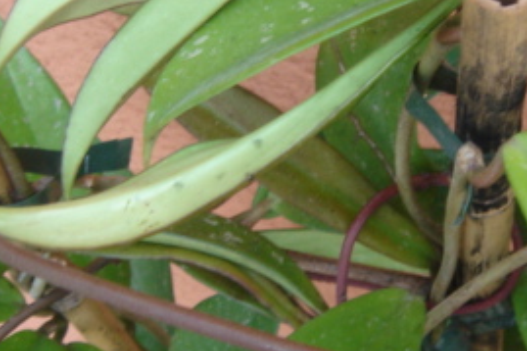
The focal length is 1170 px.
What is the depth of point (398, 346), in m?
0.354
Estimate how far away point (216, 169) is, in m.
0.261
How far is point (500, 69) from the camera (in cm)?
27.8
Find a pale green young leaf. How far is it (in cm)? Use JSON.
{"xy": [185, 171], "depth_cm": 26.1}
